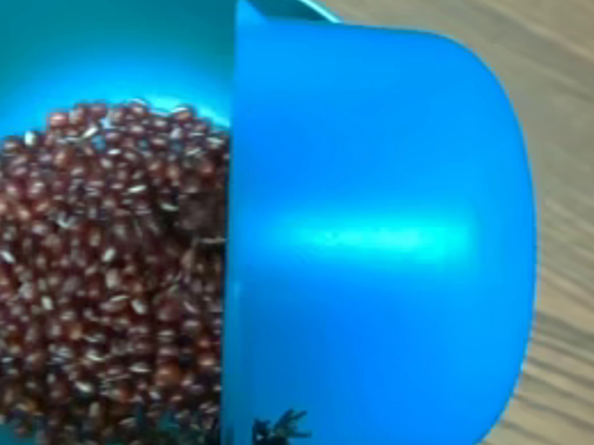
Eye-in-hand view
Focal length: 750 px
Which sits further from the lens, the spot at 189,418 or the spot at 581,88?
The spot at 581,88.
Tell me the distance from the viewpoint to the spot at 28,53.
About 206 millimetres.
Distance between the spot at 184,397 and the spot at 12,175 please
About 86 millimetres.
Tell me how far it is between the spot at 177,313 and the spot at 189,418.
About 32 millimetres.
